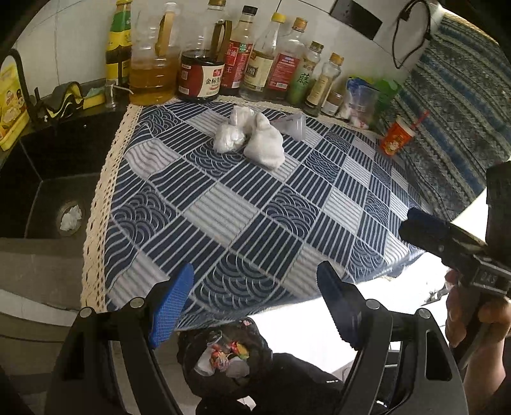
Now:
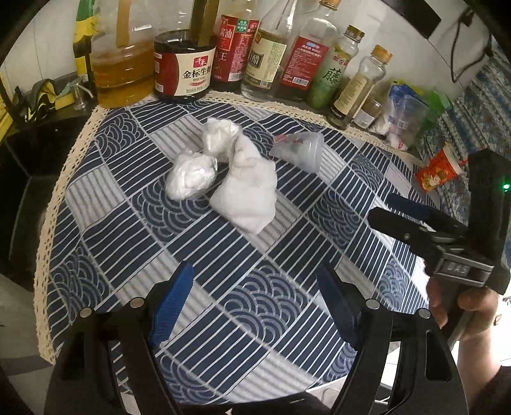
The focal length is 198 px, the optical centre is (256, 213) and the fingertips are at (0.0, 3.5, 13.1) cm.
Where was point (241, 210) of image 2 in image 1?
[267, 154]
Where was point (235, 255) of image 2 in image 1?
[265, 183]
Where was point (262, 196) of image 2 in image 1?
[277, 147]
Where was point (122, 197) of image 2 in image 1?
[177, 156]
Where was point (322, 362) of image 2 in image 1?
[343, 253]
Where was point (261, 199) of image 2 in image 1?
[277, 148]
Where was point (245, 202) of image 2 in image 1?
[269, 149]
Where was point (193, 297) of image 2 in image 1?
[244, 208]
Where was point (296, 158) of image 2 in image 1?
[290, 130]
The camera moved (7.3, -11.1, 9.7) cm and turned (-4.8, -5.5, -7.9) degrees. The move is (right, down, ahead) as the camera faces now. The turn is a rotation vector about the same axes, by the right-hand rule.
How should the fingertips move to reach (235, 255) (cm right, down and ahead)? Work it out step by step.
Same point in image 1: (265, 183)
Lens distortion: small
Without the rotation = (265, 183) rotated by (4.8, 5.5, 7.9) degrees = (290, 168)
Shift in y = 168 - 255 = -87 px
Pixels from centre = 168 - 213 = -45 px
Depth = (focal length * move down - pixels from centre * move ahead) / shift = (198 * (-11.1) - (-45) * 9.7) / (-87) = (-2197.8 - (-436.5)) / (-87) = -1761.3 / (-87) = 20.2 cm
Right of the camera = (x - centre x) * depth / focal length = (235 - 256) * 20.2 / 198 = -2.1 cm
Down from the camera = (y - centre y) * depth / focal length = (255 - 213) * 20.2 / 198 = 4.3 cm
Offset = (right, down, depth) - fingertips = (-2.1, 4.3, 20.2) - (0.0, 3.5, 13.1) = (-2.1, 0.8, 7.1) cm
If I closed now, would that point be between the fingertips? no
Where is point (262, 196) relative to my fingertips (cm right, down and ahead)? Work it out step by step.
Same point in image 1: (277, 147)
Lens distortion: too large to triangulate
Depth ≈ 19.4 cm
Right of the camera = (x - centre x) * depth / focal length = (262 - 256) * 19.4 / 198 = 0.6 cm
Down from the camera = (y - centre y) * depth / focal length = (196 - 213) * 19.4 / 198 = -1.7 cm
Offset = (right, down, depth) - fingertips = (0.6, -1.7, 19.4) - (0.0, 3.5, 13.1) = (0.6, -5.2, 6.3) cm
If I closed now, would that point be between the fingertips? no
